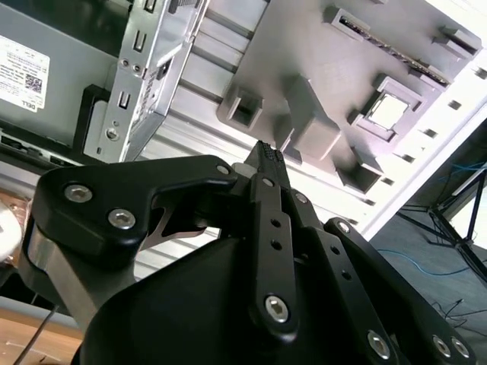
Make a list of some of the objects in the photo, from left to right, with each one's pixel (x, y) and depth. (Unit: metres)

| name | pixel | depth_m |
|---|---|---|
| gray plastic panel | [307, 38] | 0.313 |
| black metal stand | [444, 231] | 1.208 |
| blue cable | [476, 166] | 1.296 |

